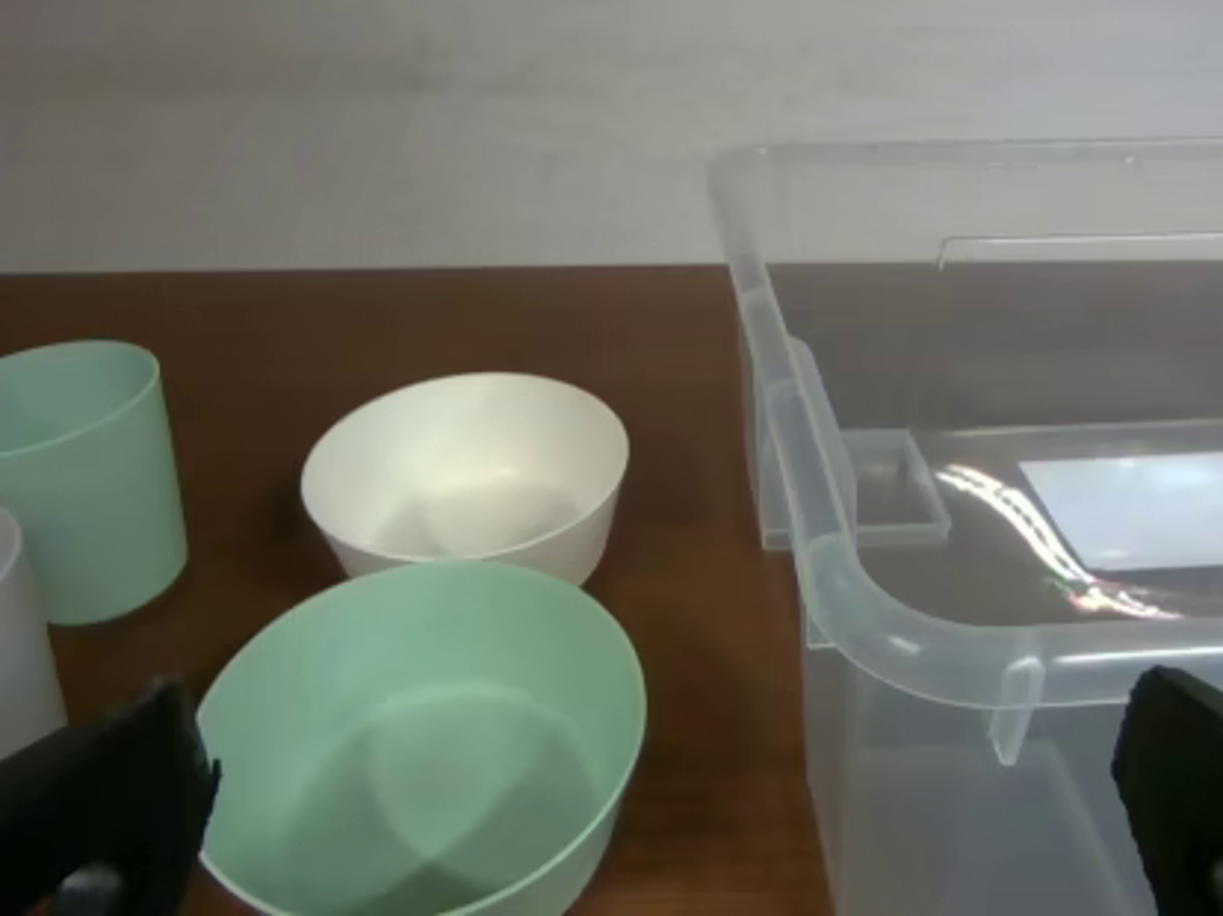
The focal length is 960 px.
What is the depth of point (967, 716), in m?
0.154
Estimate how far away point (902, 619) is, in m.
0.155
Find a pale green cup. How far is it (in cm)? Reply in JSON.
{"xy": [69, 462], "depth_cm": 30.7}
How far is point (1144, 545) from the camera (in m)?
0.374
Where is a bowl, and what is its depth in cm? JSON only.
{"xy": [471, 471], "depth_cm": 40.4}
